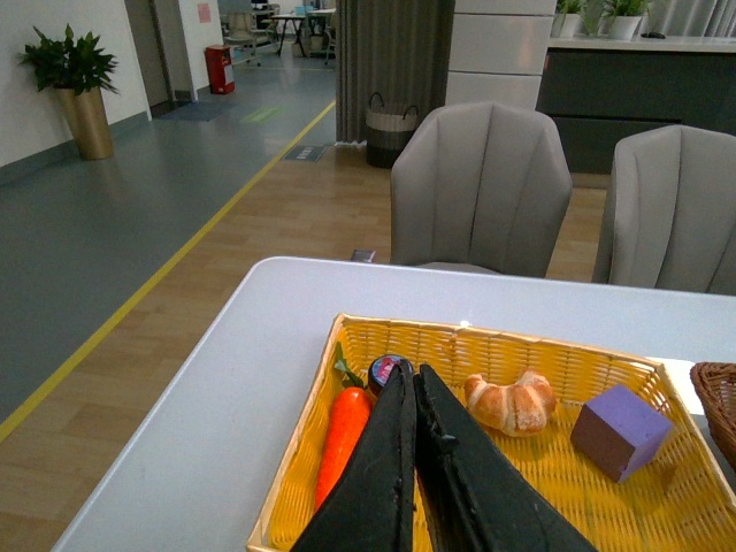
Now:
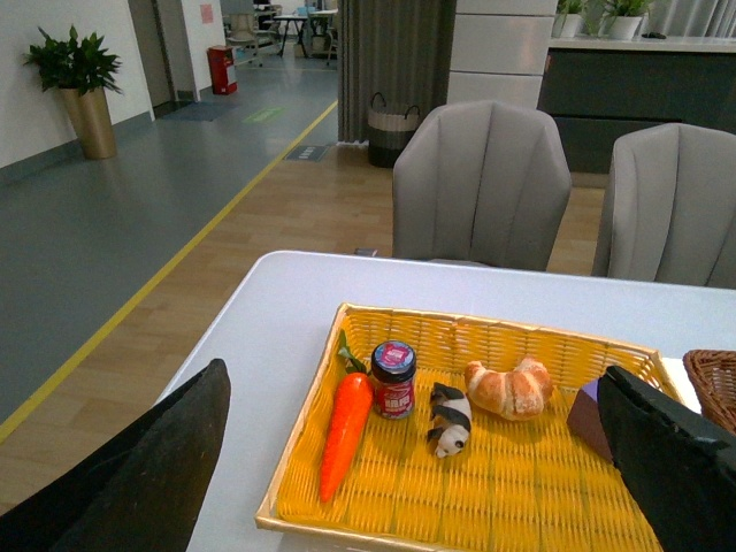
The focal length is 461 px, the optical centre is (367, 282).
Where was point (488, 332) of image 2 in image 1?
[488, 344]
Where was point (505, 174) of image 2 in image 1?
[505, 177]
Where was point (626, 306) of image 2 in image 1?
[629, 314]
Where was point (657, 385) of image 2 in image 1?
[663, 400]
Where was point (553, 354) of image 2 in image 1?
[556, 367]
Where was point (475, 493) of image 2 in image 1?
hidden
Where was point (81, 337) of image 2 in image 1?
[76, 341]
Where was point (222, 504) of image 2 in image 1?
[214, 526]
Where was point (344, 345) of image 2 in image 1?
[340, 358]
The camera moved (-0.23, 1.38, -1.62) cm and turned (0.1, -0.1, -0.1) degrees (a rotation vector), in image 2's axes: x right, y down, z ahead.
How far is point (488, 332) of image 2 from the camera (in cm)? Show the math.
Same point in image 1: (488, 344)
Lens distortion: small
With the camera's turn undone = (488, 344) rotated by (-0.1, 0.1, 0.1) degrees = (489, 345)
Shift in y = 345 − 332 = 13 px
Pixels from centre = 345 − 282 = 63 px
Depth = (focal length × move down − pixels from centre × move ahead) ÷ shift = (461 × 1.38 − 63 × (-1.62)) ÷ 13 = (636.18 − (-102.06)) ÷ 13 = 738.24 ÷ 13 = 56.8 cm
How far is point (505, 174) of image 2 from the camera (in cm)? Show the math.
Same point in image 1: (505, 177)
Lens distortion: small
With the camera's turn undone = (505, 177) rotated by (-0.1, 0.1, 0.1) degrees = (506, 178)
Shift in y = 178 − 174 = 4 px, too small to triangulate
Estimated depth ≈ 101.2 cm
